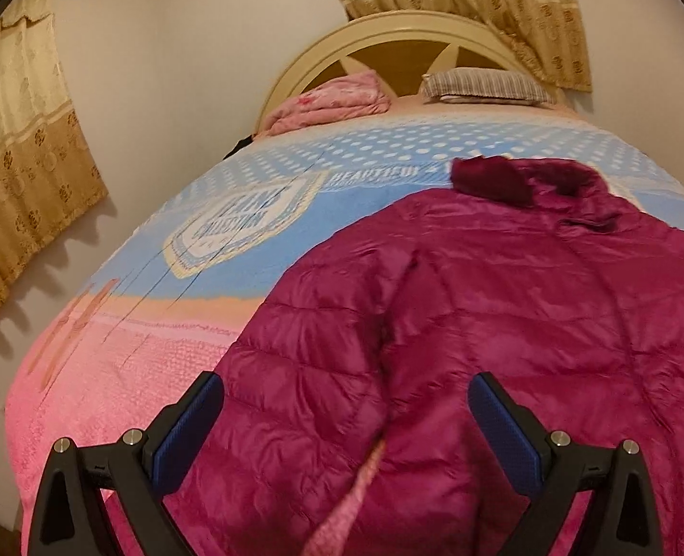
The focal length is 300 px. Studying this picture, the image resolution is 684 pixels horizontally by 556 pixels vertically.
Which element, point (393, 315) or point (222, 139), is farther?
point (222, 139)

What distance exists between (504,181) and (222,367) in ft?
1.128

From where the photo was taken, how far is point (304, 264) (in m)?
0.283

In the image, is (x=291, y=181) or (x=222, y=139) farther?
(x=222, y=139)

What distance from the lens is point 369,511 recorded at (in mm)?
120

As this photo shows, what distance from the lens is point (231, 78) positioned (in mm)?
1508

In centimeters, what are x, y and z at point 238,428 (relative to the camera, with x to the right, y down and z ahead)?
(-7.3, 10.5, 18.0)

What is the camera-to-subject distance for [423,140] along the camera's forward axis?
0.656 metres

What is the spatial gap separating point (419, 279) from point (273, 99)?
1773 mm

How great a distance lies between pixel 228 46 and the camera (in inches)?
53.37

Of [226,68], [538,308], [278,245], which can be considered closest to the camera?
[538,308]

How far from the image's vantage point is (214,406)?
95mm

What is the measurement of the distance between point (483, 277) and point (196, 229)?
521 millimetres

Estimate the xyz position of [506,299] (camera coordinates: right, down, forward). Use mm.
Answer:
(118, 15, 188)

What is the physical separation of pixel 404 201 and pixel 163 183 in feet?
5.746

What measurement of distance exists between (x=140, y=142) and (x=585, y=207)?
1958mm

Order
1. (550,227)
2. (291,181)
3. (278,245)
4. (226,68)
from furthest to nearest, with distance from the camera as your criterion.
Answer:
(226,68)
(291,181)
(278,245)
(550,227)

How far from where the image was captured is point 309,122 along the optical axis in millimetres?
1137

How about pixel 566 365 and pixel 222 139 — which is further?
pixel 222 139

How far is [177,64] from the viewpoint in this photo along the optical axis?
1428 mm

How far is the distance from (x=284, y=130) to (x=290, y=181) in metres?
0.743

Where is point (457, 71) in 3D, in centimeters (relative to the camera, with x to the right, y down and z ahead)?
(52.5, -95.5, 104.2)

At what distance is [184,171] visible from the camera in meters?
1.692
